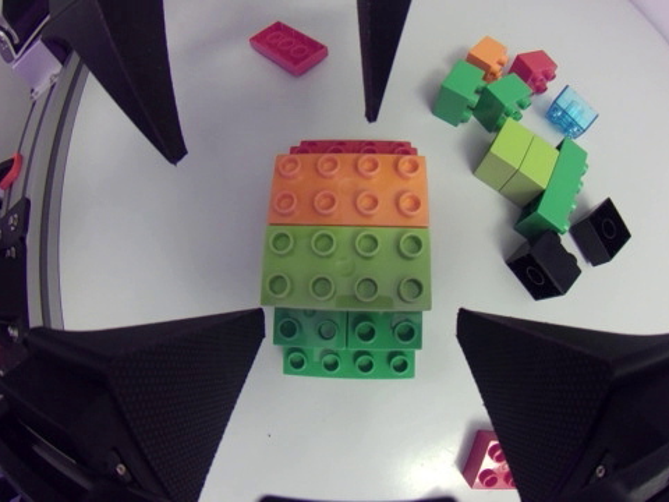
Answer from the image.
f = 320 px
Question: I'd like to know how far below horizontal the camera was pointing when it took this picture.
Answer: About 76 deg.

